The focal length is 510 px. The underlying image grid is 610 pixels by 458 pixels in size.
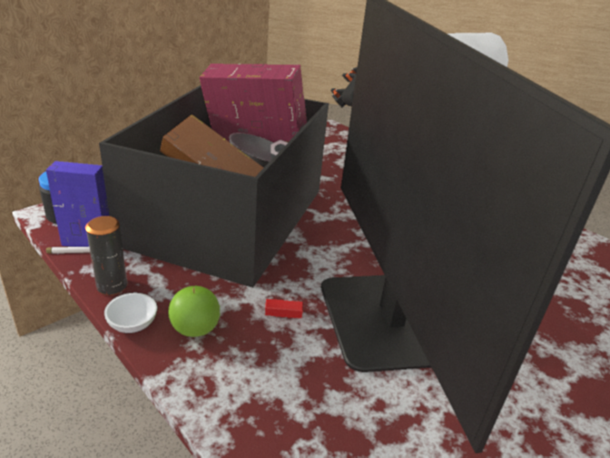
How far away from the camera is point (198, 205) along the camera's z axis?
867mm

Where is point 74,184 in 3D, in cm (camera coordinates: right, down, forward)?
(-41.4, -8.1, 89.6)

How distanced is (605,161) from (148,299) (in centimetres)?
67.0

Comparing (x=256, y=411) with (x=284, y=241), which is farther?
(x=284, y=241)

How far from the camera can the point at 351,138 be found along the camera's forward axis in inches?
39.00

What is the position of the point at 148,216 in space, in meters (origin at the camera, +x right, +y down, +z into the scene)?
(-0.285, -0.022, 0.917)

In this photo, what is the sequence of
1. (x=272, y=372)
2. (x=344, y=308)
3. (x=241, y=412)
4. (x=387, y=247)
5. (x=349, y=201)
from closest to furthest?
(x=241, y=412) < (x=272, y=372) < (x=387, y=247) < (x=344, y=308) < (x=349, y=201)

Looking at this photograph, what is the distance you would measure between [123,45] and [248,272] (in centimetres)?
88.5

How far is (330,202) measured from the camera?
120.6 cm

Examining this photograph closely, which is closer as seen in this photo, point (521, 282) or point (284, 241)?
point (521, 282)

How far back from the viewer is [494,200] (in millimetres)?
530

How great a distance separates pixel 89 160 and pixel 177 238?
743 millimetres

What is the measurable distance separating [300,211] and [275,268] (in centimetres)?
18.4

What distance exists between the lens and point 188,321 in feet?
2.50

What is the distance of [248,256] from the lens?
2.911 feet

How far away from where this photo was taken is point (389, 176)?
0.80 meters

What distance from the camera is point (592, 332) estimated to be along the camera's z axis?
90.6 cm
